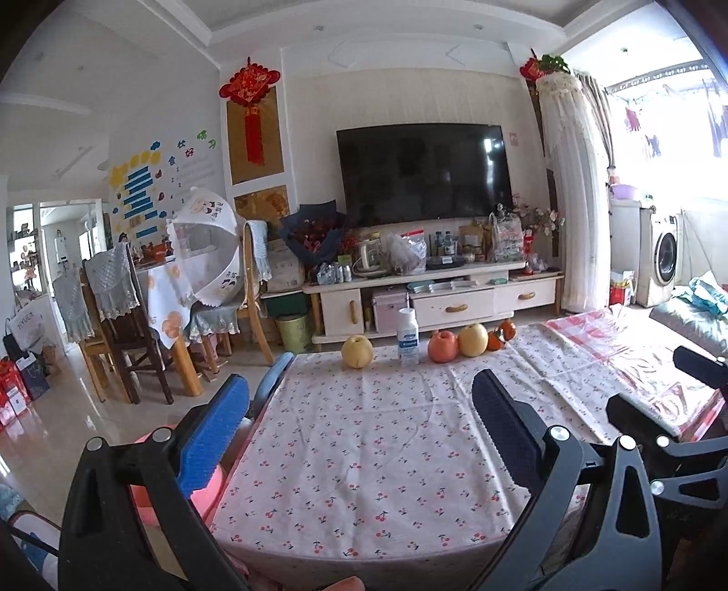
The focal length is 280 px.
Q: Find the true width of the yellow pear near (x=357, y=351).
A: 1.7 cm
B: 8.0 cm
C: 3.6 cm
D: 0.8 cm
A: B
Q: Which is closer to the camera if you compare the red apple near (x=442, y=347) and the cherry-print cloth near (x=378, y=437)?
A: the cherry-print cloth
B: the red apple
A: A
Q: What is the depth value of the yellow pear near (x=357, y=351)?
A: 66.4 cm
B: 36.4 cm
A: A
Q: What's the distance to the blue label near (x=408, y=335) from the camera position?
A: 64.1 cm
B: 29.7 cm
A: A
